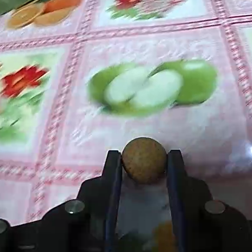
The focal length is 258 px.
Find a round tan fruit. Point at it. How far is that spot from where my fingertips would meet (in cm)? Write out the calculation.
Where the fingertips would meet: pixel (143, 165), depth ≈ 12.9 cm
Round tan fruit: pixel (145, 161), depth ≈ 10.9 cm
Ahead = object depth − fingertip depth = 10.9 − 12.9 = -2.0 cm
Right of the fingertips ≈ 0.0 cm
Down from the fingertips ≈ -0.8 cm
Distance = √(ahead² + right² + down²) = √((-2.0)² + 0.0² + (-0.8)²) = 2.2 cm
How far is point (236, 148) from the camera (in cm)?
12.7
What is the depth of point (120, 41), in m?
0.201
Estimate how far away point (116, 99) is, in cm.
16.3
